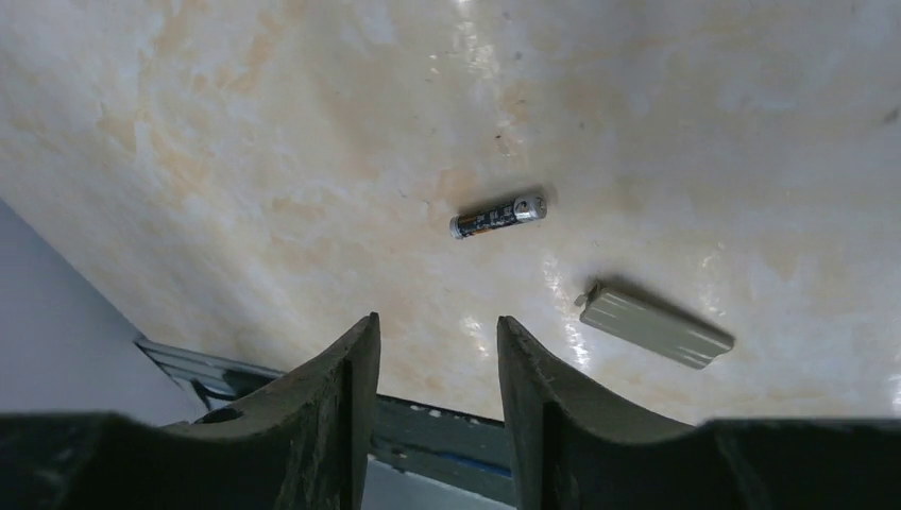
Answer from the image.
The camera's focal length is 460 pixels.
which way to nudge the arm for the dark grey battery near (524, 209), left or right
right
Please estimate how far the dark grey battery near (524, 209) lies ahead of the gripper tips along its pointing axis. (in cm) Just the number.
4.4
